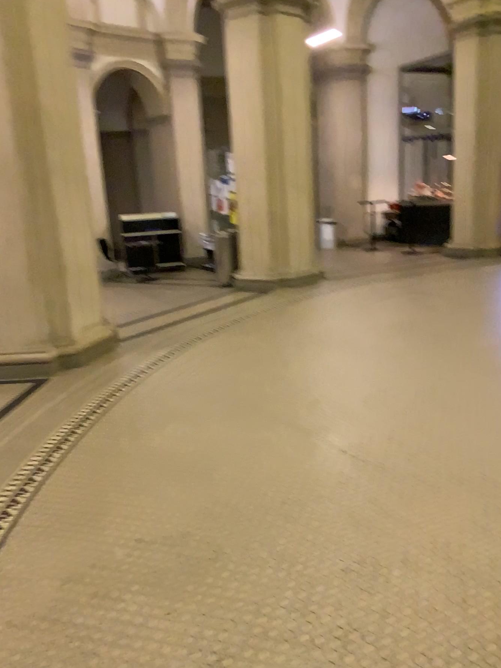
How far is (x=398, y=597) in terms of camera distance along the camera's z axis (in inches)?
87.8

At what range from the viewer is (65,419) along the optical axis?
4158mm

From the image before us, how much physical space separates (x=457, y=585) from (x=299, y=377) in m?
2.44

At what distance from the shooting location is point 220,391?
4.48 metres

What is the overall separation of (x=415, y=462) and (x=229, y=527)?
3.72 feet

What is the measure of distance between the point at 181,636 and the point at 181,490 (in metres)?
1.03

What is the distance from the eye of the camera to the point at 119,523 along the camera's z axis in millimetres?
2835

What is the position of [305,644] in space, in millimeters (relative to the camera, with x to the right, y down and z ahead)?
(187, 1062, 2060)

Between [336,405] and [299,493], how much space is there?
117 cm

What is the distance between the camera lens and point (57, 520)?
9.48 ft

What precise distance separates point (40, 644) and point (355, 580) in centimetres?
118

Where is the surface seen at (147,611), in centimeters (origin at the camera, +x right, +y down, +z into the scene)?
(-38, 103, 223)

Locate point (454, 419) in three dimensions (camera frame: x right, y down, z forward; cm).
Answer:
(129, 54, 380)

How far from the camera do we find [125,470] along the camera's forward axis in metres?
3.37

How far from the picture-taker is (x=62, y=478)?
10.9 feet

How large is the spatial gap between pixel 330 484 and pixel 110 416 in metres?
1.76

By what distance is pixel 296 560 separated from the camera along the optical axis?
248 cm

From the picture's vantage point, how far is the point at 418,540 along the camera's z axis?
256cm
